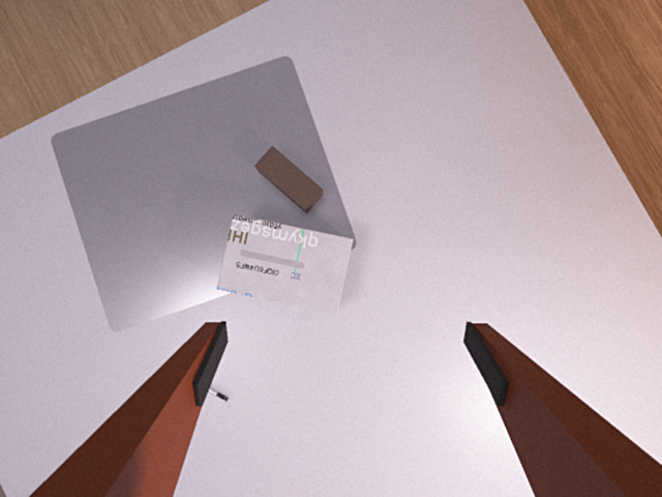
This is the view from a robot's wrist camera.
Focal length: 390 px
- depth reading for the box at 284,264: 0.431 m.
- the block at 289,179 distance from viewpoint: 0.469 m.
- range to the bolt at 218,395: 0.483 m.
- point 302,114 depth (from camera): 0.509 m.
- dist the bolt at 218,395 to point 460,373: 0.305 m.
